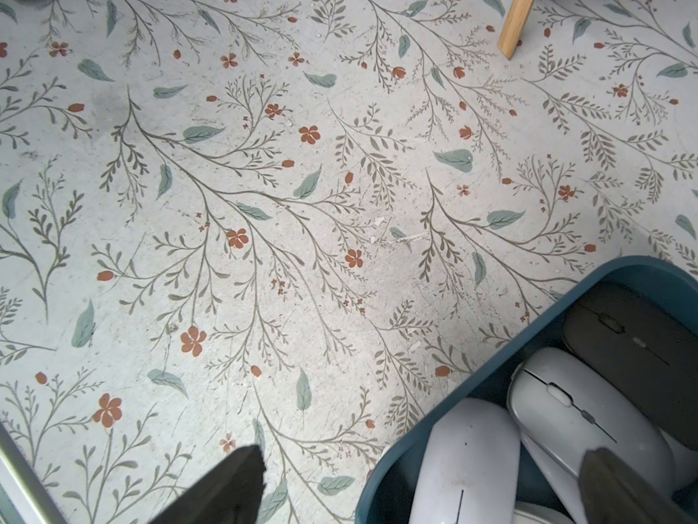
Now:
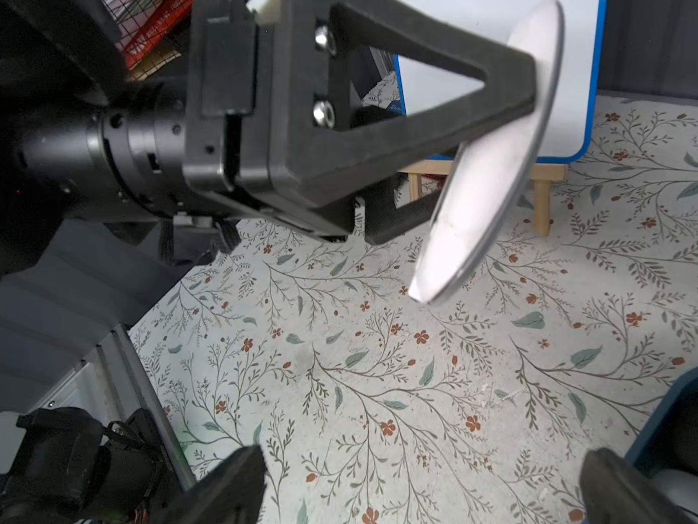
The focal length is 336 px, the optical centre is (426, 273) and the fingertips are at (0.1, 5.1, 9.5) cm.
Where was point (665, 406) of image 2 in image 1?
[579, 290]
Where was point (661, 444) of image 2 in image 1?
[554, 324]
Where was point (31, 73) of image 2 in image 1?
out of view
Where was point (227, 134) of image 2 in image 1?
out of view
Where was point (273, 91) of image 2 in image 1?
out of view
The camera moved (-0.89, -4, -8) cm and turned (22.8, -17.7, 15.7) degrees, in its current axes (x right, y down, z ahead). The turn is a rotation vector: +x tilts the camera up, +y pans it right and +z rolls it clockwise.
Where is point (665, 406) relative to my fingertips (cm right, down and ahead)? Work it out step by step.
Same point in image 1: (579, 290)
Lens distortion: small
Corrected for the turn = (579, 290) rotated by (-22.8, 17.7, -15.7) degrees = (774, 379)
Parallax in x = 774 − 665 = 109 px
Pixels from centre = 774 − 426 = 348 px
Depth = (focal length × move right − pixels from centre × move ahead) / parallax = (336 × (-0.89) − 348 × (-8)) / 109 = (-299.04 − (-2784)) / 109 = 2484.96 / 109 = 22.8 cm
Right of the camera ≈ 16.2 cm
Down from the camera ≈ 8.4 cm
From the fingertips = (right, down, depth) − fingertips = (16.2, 8.4, 22.8) − (0.1, 5.1, 9.5) = (16.1, 3.3, 13.3) cm
Is that point where the fingertips would close? no
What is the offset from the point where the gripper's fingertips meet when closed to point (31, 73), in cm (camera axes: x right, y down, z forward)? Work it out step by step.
Same point in image 1: out of view, so can't triangulate
Estimated depth ≈ 11.2 cm
Right of the camera ≈ -13.2 cm
Down from the camera ≈ -6.2 cm
From the fingertips = (right, down, depth) − fingertips = (-13.2, -6.2, 11.2) − (0.1, 5.1, 9.5) = (-13.3, -11.3, 1.7) cm
Is that point where the fingertips would close? no
